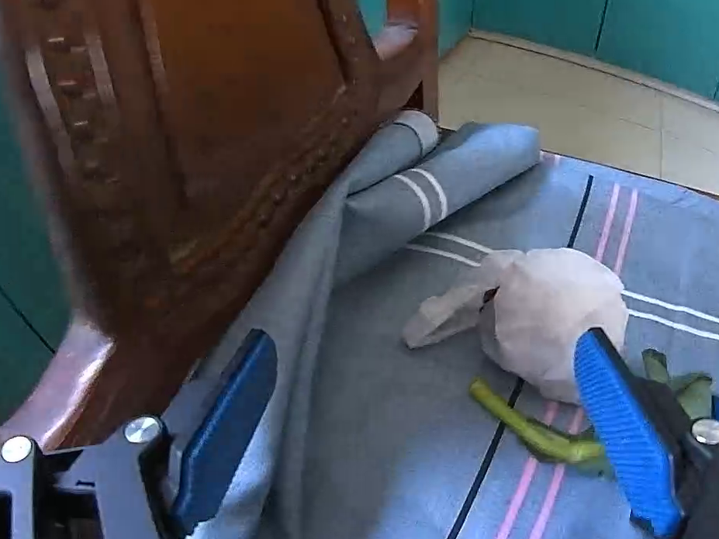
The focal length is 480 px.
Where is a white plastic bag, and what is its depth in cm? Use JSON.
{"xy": [552, 295], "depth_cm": 19.8}
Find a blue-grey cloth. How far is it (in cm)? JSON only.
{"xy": [406, 502], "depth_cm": 18.3}
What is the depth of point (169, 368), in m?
0.142
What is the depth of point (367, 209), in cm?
22.9
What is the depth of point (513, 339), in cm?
20.6
